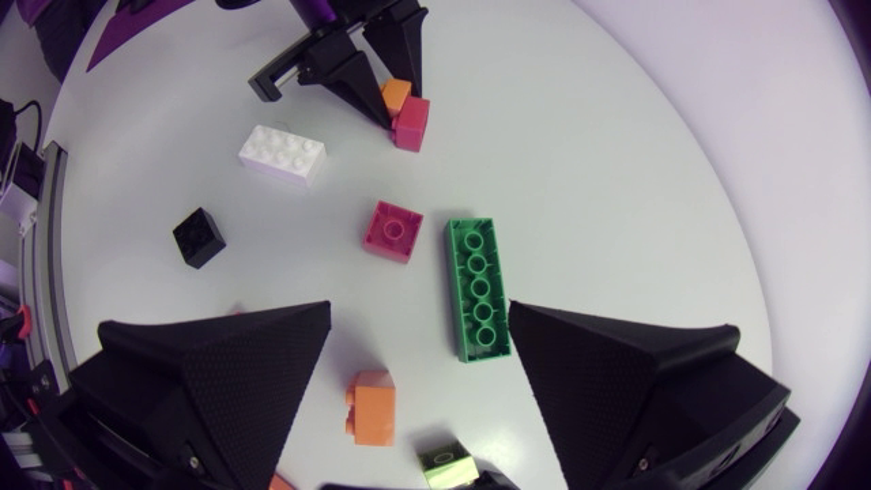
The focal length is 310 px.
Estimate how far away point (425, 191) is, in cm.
23.6
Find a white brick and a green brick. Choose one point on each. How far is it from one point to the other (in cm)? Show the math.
White brick: pixel (279, 154), depth ≈ 20.6 cm
Green brick: pixel (470, 236), depth ≈ 21.0 cm
Difference across the image ≈ 15.0 cm
Depth difference = 21.0 - 20.6 = 0.4 cm
Straight-line distance = √(difference across the image² + depth difference²) = √(15.0² + 0.4²) = 15.0 cm
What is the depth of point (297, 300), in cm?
19.5
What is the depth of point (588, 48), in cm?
36.3
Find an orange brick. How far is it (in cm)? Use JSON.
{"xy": [370, 395], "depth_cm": 12.7}
